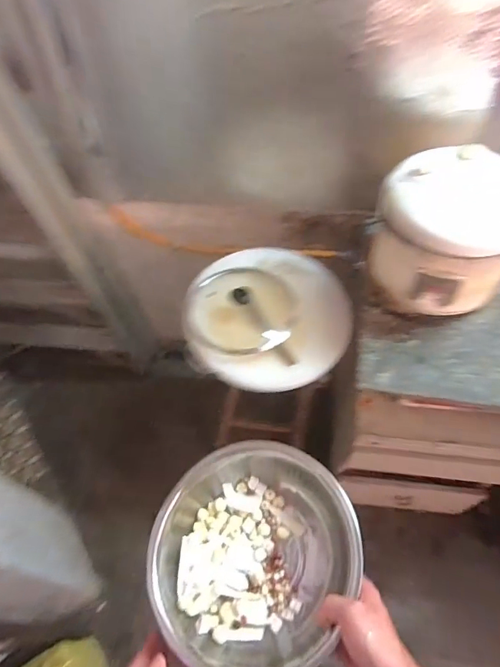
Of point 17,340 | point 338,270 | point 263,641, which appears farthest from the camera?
point 17,340

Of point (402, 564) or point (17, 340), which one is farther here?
point (17, 340)

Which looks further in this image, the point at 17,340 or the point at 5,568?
the point at 17,340

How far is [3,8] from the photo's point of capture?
82.1 cm

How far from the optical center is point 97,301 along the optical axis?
1313 mm

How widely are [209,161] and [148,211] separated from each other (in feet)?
0.782

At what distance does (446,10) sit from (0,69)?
0.846m

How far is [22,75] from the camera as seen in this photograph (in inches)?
35.04

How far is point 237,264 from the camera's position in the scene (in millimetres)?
1069

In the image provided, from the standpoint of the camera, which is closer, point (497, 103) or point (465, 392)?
point (465, 392)

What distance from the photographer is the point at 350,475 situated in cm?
123.7

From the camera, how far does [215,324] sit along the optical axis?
36.81 inches

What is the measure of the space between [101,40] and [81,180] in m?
0.352

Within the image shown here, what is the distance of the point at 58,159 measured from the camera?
1057mm

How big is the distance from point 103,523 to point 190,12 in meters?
1.586

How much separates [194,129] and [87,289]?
0.542 meters

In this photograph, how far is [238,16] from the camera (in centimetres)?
87.4

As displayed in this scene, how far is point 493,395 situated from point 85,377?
142.5 centimetres

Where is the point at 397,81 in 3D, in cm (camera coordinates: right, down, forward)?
(31.2, -53.2, 87.5)

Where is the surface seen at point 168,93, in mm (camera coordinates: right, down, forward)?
(-190, -568, 1005)

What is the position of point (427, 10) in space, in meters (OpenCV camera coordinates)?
(0.314, -0.572, 0.728)

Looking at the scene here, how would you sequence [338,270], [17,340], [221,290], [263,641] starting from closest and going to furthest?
[263,641], [221,290], [338,270], [17,340]

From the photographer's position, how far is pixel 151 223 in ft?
4.207
